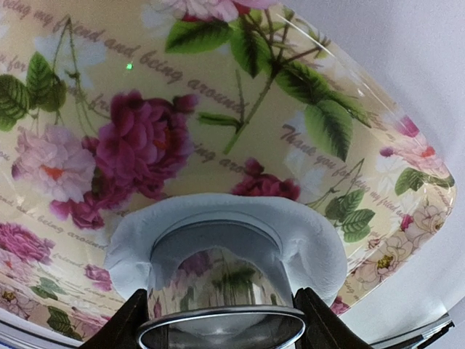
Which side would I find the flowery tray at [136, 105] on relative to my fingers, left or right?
left
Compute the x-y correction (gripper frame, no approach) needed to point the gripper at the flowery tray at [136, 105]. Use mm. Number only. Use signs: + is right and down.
-28, -76
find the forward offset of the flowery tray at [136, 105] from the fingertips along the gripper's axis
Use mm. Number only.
6
